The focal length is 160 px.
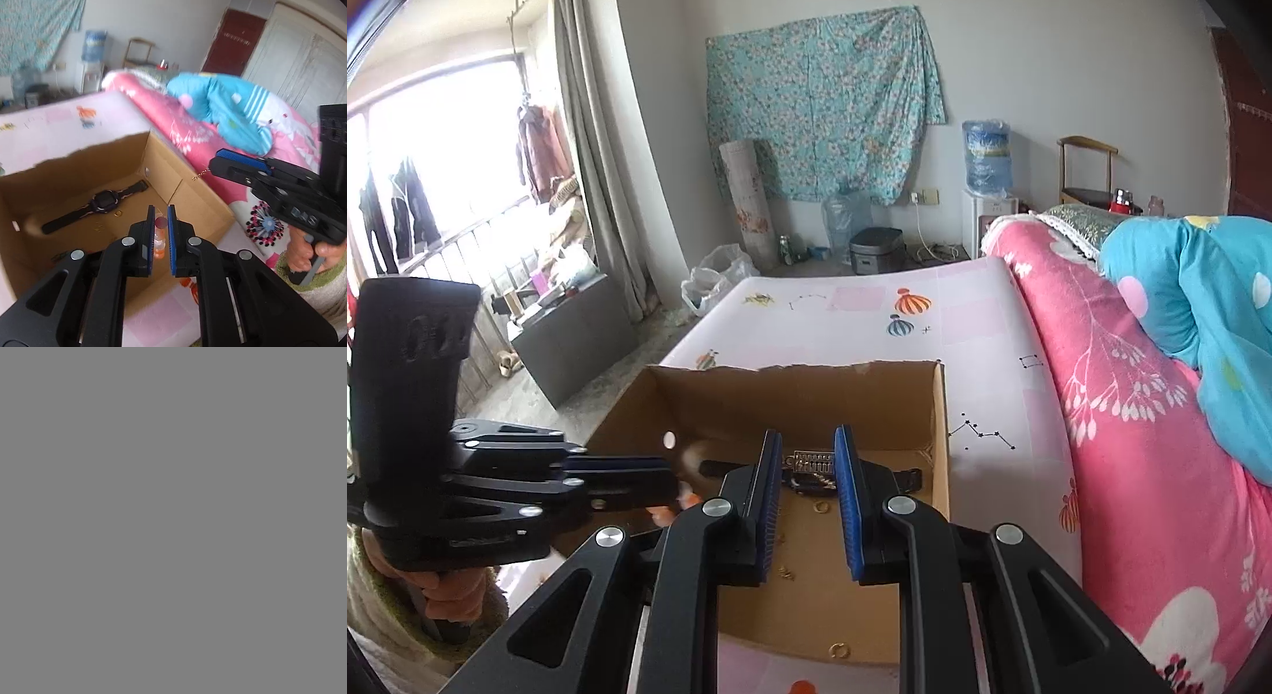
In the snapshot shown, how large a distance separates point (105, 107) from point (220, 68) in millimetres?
2808

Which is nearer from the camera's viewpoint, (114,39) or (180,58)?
(114,39)

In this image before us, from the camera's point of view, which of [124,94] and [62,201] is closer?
[62,201]

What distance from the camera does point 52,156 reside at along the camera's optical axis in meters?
0.313

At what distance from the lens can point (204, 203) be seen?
0.270m

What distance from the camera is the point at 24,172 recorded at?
0.159 metres

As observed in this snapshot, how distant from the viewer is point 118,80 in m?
0.667

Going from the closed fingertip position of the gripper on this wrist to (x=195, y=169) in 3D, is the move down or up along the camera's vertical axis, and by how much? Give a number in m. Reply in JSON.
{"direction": "up", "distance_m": 0.043}

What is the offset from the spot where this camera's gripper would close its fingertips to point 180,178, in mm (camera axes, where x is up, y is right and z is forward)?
(24, 23, 160)

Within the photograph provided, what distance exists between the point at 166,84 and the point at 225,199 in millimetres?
579

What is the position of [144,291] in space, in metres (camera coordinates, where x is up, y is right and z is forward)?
(-0.184, -0.041, 0.204)

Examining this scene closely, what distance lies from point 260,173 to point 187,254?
0.293 feet

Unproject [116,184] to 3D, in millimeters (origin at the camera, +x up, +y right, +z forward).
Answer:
(-25, -119, 332)

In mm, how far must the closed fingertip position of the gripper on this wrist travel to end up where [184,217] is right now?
194

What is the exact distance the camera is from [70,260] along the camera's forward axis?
0.058 m

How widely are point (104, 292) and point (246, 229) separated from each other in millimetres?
417

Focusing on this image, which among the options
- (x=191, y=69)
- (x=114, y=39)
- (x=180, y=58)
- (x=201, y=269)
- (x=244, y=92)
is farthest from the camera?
(x=191, y=69)

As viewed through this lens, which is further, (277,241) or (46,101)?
(46,101)

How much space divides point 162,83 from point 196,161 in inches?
18.38

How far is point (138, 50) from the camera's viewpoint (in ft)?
5.574

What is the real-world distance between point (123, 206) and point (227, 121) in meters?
0.453

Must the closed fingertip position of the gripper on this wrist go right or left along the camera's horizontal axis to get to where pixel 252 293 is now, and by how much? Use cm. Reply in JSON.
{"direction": "right", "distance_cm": 4.1}

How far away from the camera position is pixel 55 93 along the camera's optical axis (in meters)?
1.326

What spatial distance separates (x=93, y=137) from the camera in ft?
1.332

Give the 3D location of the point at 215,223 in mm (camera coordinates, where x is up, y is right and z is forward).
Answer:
(-83, 72, 262)

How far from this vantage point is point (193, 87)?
21.67 inches

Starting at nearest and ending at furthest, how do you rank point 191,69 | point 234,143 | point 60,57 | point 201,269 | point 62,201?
point 201,269 < point 62,201 < point 234,143 < point 60,57 < point 191,69
